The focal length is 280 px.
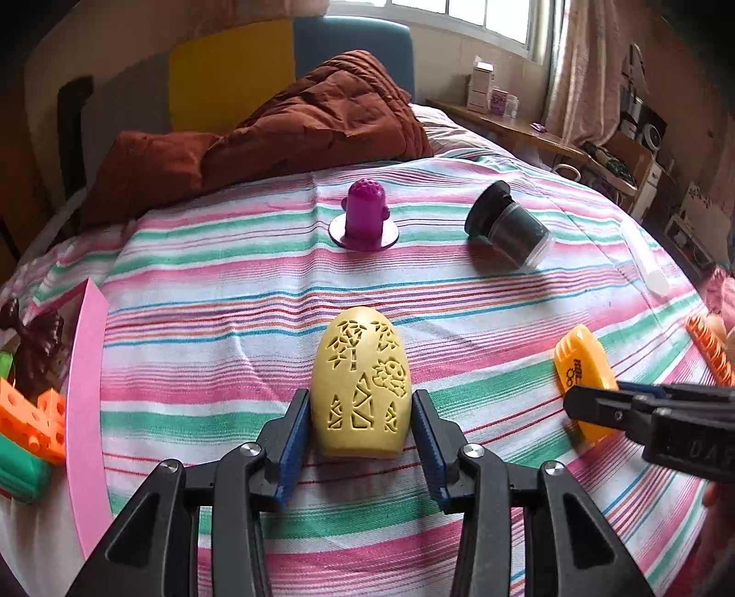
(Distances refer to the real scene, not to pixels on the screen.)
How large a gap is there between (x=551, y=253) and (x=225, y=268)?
28.2 centimetres

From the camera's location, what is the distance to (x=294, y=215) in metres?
0.231

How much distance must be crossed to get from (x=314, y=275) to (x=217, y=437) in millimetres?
114

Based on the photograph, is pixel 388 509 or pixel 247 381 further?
pixel 247 381

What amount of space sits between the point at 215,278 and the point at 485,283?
189mm

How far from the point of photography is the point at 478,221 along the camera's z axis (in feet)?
0.636

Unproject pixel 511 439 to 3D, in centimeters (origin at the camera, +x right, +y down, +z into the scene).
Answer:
(7.3, 5.7, 11.4)

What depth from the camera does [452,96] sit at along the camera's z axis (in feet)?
2.936

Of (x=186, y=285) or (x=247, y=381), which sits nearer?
(x=247, y=381)

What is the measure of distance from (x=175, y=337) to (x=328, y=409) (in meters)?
0.108

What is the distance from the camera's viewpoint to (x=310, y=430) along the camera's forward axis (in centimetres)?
11.0

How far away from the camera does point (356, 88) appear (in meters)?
0.326

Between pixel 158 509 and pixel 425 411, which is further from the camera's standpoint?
pixel 425 411

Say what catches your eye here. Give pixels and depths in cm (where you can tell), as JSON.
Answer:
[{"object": "black lid", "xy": [487, 209], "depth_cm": 18.6}, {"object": "striped sheet", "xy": [229, 285], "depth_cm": 17.1}, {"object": "rust-brown quilt", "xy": [321, 109], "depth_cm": 30.3}, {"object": "pink-walled tray", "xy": [85, 391]}]

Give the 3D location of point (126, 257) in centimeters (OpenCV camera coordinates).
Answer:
(-21.2, -5.7, 18.5)

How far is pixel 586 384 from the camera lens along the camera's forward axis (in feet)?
0.368

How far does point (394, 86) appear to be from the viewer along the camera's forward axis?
35.9 cm

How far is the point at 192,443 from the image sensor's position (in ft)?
0.339
